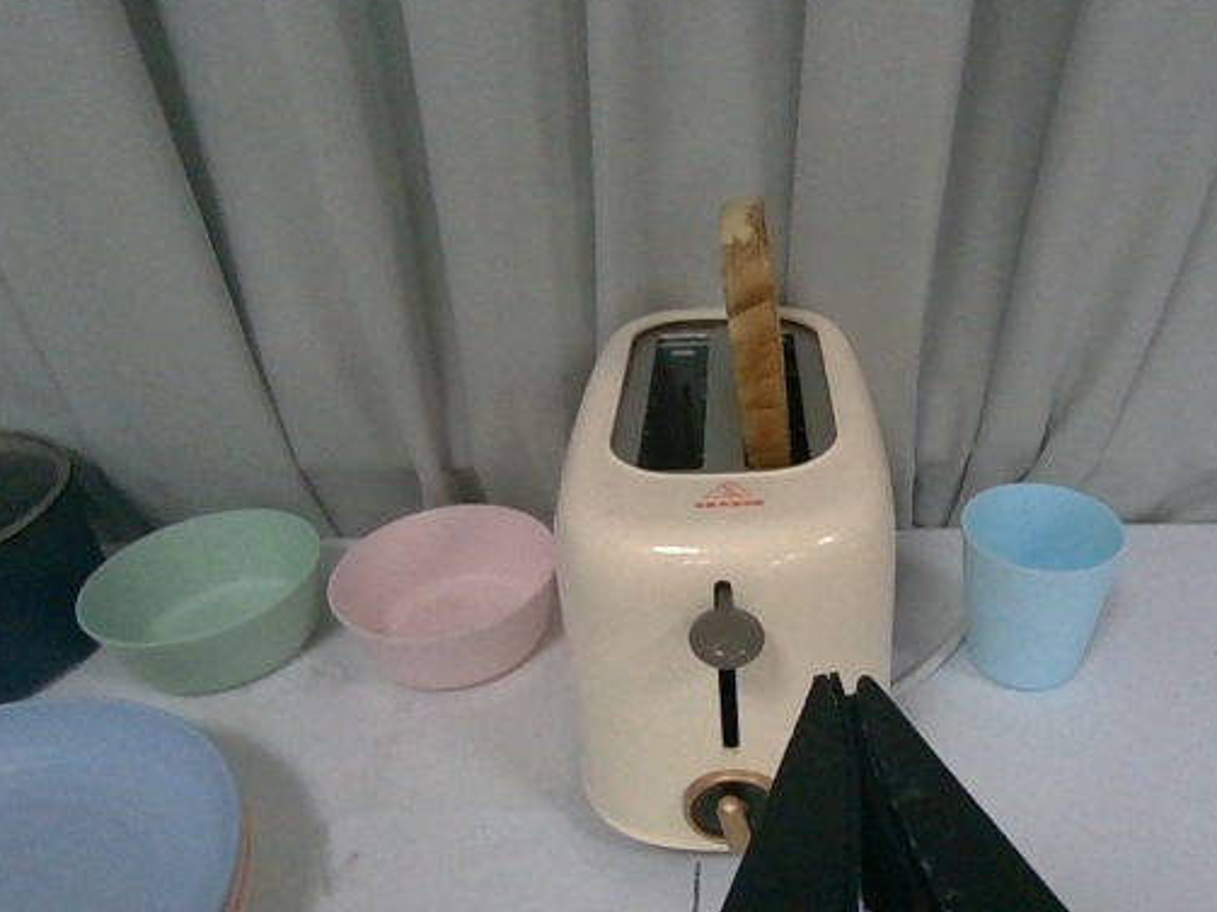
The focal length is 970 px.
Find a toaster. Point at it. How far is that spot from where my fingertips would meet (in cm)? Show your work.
Where the fingertips would meet: at (802, 695), depth ≈ 10.0 cm
Toaster: at (722, 581), depth ≈ 32.0 cm
Forward = object depth - fingertip depth = 32.0 - 10.0 = 22.0 cm
Right of the fingertips ≈ -0.9 cm
Down from the fingertips ≈ 1.2 cm
Total distance = √(forward² + right² + down²) = √(22.0² + (-0.9)² + 1.2²) = 22.1 cm
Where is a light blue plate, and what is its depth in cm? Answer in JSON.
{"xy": [93, 806], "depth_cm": 41.5}
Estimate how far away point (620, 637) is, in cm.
33.7
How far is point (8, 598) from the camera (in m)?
0.47
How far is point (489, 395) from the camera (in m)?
0.51
